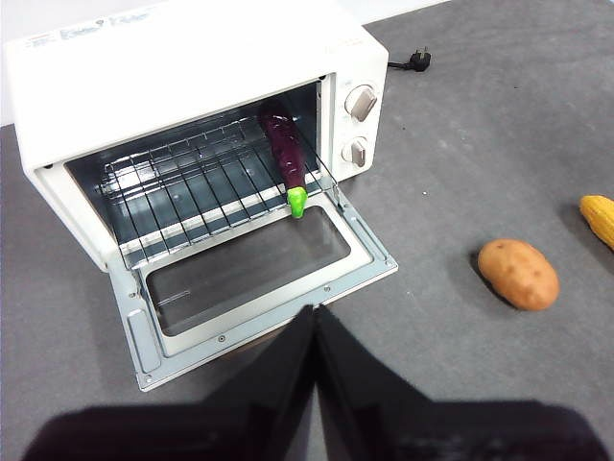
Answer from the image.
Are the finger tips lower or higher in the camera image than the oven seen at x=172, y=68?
lower
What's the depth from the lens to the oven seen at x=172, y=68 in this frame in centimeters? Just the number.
43.7
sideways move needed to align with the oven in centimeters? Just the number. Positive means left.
14.3
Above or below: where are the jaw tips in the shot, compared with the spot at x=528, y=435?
above
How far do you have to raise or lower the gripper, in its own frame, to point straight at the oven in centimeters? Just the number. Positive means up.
7.0
